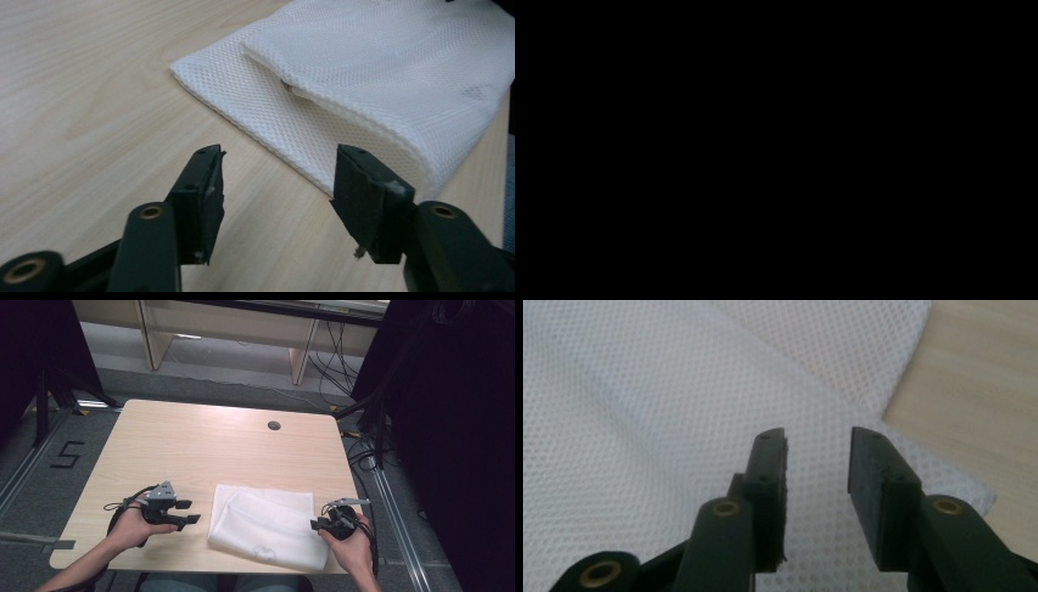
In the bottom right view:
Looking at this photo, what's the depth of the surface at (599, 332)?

20.9 centimetres

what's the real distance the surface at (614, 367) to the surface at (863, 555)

17.6 centimetres

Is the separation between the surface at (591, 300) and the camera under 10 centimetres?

no

